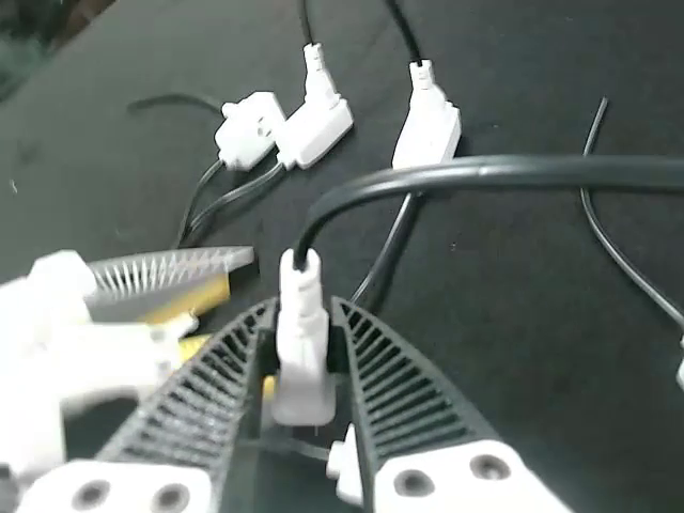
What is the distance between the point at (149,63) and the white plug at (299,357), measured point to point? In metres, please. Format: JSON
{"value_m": 0.457}
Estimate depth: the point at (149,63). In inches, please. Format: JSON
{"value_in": 19.1}
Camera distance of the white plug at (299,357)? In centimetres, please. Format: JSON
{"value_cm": 11.9}
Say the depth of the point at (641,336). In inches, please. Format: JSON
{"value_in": 8.1}
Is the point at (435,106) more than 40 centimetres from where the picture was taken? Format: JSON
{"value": false}
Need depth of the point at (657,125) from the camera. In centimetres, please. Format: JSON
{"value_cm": 25.8}
